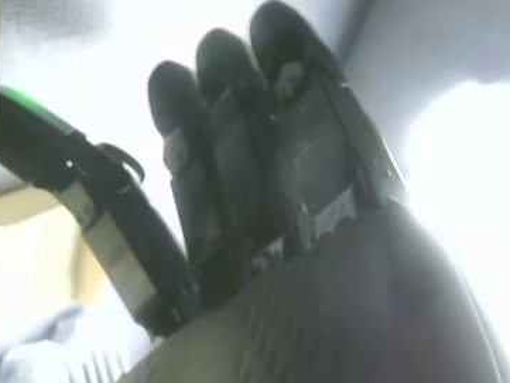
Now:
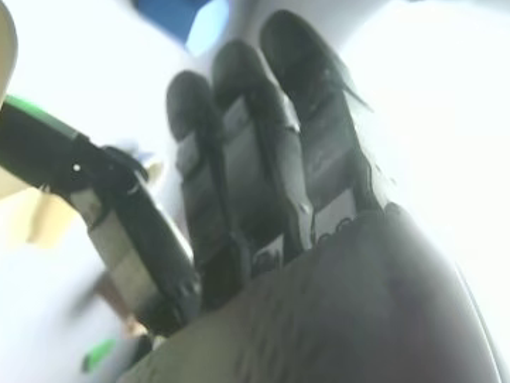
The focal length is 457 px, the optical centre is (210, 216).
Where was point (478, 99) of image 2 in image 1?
out of view
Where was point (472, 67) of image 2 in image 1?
out of view
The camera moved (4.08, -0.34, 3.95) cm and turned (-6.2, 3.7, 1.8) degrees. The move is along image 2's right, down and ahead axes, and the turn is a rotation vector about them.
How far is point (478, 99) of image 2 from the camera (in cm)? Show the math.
Same point in image 1: out of view, so can't triangulate
Depth ≈ 26.4 cm
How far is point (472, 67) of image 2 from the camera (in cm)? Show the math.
Same point in image 1: out of view, so can't triangulate
Depth ≈ 25.3 cm
